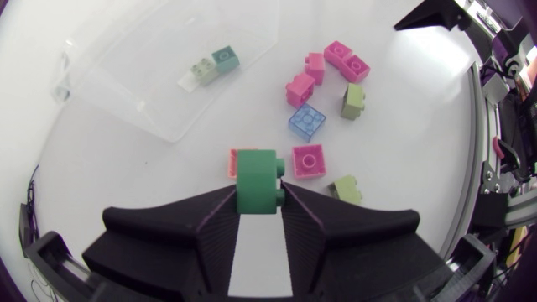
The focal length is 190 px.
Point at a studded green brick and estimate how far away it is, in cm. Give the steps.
Location: (255, 171)
Edges: (260, 149), (260, 214)
Size in pixels = 214 - 149 = 65 px
Physical size: about 3.4 cm
Distance from the camera = focal length * physical size / size in pixels = 190 * 3.4 / 65 = 9.9 cm
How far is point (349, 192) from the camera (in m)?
0.157
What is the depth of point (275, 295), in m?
0.152
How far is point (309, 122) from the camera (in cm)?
20.3
